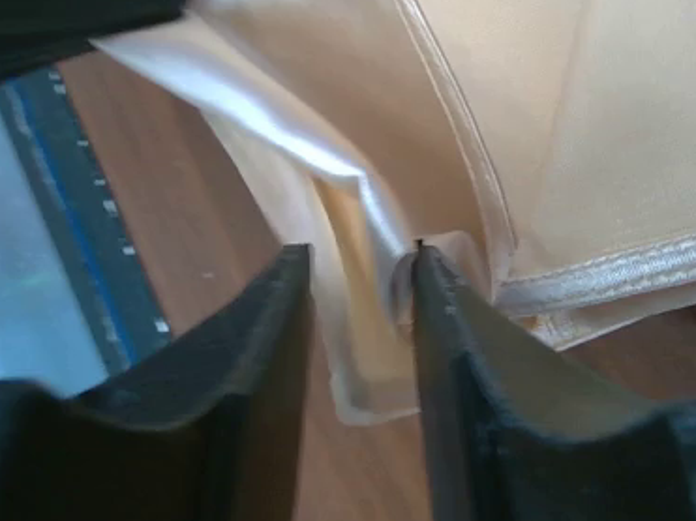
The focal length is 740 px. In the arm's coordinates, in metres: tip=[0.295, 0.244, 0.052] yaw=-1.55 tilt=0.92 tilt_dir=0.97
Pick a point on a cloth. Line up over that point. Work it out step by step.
Cloth: at (494, 27)
Going straight down, the gripper lands at: (386, 247)
Offset right in the image ≈ 0.001 m
Offset up in the image ≈ 0.042 m
Image right, in the arm's axes = (cos(yaw), sin(yaw)) = (cos(-1.55), sin(-1.55)) = (0.021, -1.000)
Image up, in the arm's axes = (-sin(yaw), cos(yaw)) = (1.000, 0.021)
Move = offset right × image right + offset up × image up = 0.001 × (0.021, -1.000) + 0.042 × (1.000, 0.021) = (0.042, 0.000) m
Goal = tip + move = (0.295, 0.244) + (0.042, 0.000) = (0.337, 0.244) m
Distance to move = √(0.042² + 0.000²) = 0.042 m
Lined up before the move (within 0.02 m)? 0.042 ≥ 0.02, so no
